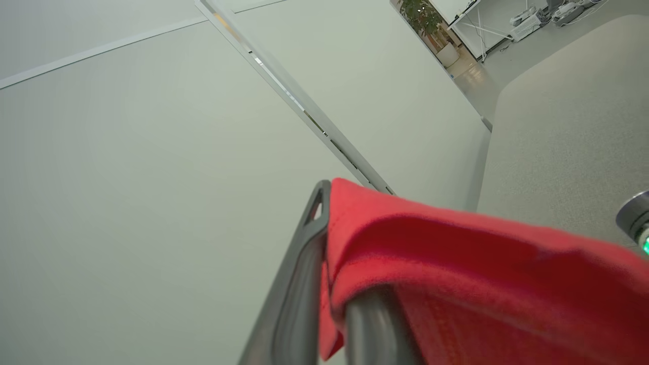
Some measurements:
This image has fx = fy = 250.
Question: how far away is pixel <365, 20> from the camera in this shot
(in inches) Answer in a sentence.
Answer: I'd say 45.8 inches.

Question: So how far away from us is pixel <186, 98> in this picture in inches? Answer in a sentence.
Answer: The camera is 23.0 inches from pixel <186, 98>.

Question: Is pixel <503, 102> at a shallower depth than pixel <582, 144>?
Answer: no

